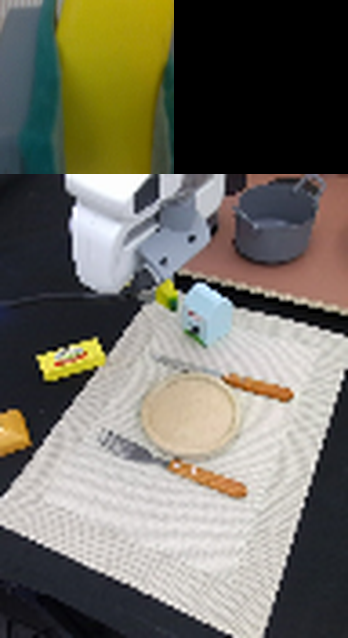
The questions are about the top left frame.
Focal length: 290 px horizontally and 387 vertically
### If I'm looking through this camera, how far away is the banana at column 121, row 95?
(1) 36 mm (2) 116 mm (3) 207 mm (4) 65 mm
(4) 65 mm

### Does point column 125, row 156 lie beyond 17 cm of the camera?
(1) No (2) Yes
(1) No

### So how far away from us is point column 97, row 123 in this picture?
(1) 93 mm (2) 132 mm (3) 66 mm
(3) 66 mm

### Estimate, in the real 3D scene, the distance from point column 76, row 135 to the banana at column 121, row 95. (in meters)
0.013 m

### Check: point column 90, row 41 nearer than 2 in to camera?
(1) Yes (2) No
(2) No

